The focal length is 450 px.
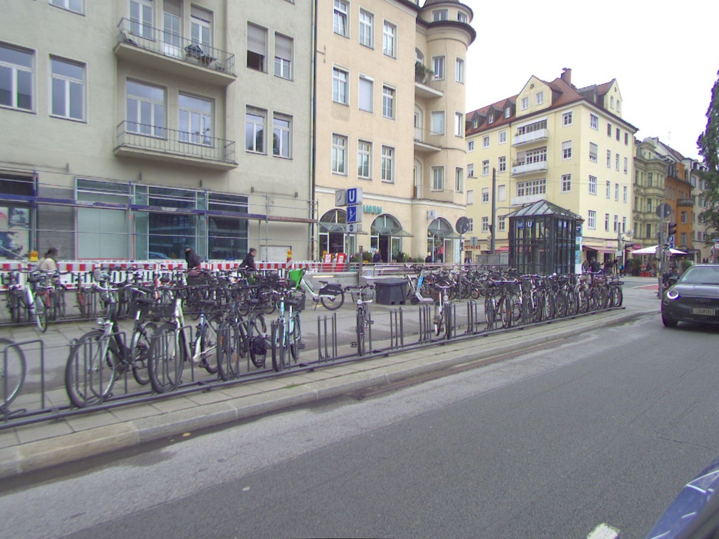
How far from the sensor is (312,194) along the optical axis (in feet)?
79.1

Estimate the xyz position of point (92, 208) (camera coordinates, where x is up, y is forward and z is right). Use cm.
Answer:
(239, 1770, -1085)

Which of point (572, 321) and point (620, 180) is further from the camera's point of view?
point (620, 180)

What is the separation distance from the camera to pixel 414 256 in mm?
29468

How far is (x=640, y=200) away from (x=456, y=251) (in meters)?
41.6

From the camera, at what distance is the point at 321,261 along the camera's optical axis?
23.0m

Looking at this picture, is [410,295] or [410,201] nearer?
[410,295]

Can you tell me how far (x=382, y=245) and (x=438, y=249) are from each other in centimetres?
754

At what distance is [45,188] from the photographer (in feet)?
52.4

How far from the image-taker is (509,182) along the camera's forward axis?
55.2m

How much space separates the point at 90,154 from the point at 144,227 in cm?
330

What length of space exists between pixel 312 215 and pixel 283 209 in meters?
1.86

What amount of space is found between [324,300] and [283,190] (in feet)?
39.9

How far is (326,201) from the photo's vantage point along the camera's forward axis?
24788 millimetres

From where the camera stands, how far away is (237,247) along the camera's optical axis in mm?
20536

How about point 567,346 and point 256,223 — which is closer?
point 567,346

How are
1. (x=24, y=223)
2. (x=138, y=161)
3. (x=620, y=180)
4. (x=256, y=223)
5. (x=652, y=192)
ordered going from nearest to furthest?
(x=24, y=223) < (x=138, y=161) < (x=256, y=223) < (x=620, y=180) < (x=652, y=192)

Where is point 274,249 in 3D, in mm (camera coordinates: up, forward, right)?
(1005, 22669, -4346)

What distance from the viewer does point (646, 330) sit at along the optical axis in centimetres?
1003

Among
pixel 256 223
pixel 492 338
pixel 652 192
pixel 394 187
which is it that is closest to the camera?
pixel 492 338

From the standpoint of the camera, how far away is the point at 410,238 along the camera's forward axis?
29.5m

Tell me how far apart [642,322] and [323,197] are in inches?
665

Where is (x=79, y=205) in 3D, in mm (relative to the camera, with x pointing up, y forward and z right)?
(2310, 16271, -10463)
